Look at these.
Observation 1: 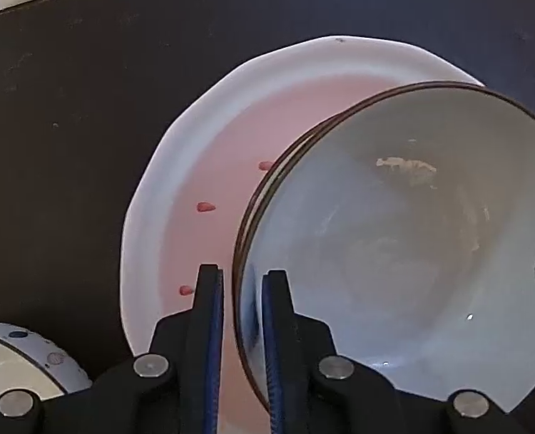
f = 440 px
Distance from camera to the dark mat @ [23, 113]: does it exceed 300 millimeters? no
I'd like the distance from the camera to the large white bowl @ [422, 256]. 148 millimeters
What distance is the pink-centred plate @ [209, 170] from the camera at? 182 millimeters
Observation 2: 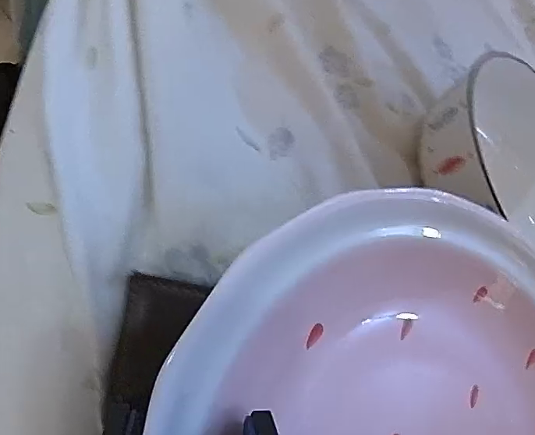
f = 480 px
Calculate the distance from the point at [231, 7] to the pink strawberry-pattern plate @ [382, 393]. 173 millimeters
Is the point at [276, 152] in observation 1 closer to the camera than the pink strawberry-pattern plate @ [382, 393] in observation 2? no
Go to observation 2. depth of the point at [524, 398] 165 millimeters
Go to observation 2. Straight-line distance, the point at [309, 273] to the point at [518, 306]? 94 millimeters
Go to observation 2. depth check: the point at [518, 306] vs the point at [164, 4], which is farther the point at [164, 4]
